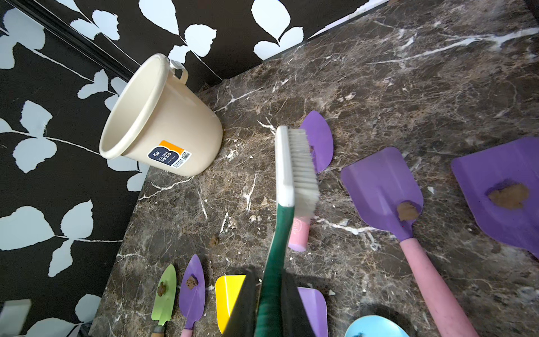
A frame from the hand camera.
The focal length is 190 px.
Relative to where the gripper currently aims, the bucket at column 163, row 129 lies one hundred eighty-four millimetres to the left and four millimetres up.
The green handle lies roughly twenty-two millimetres from the fingertips.
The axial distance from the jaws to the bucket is two hundred sixty-five millimetres.
